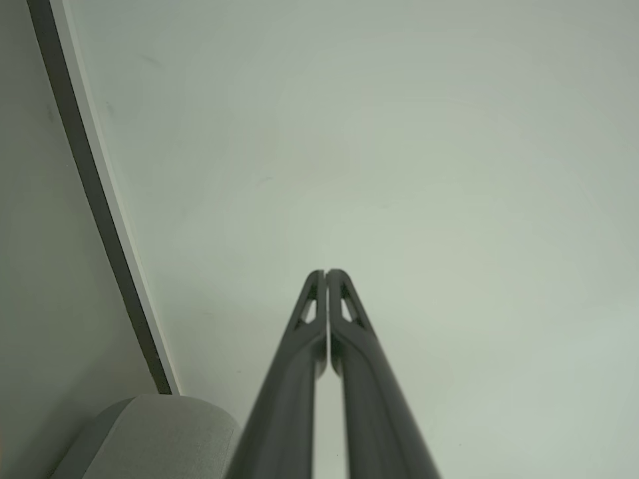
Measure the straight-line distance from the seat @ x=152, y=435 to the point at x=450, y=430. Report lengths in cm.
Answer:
83.5
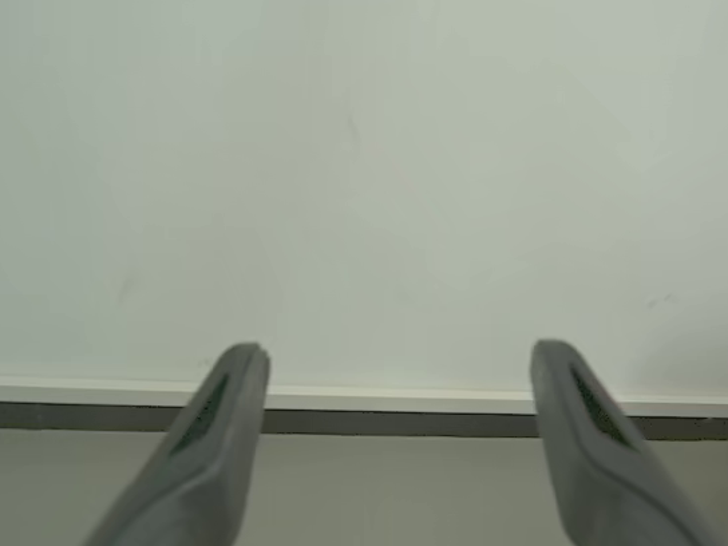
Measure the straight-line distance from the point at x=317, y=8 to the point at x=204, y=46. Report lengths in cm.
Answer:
9.9
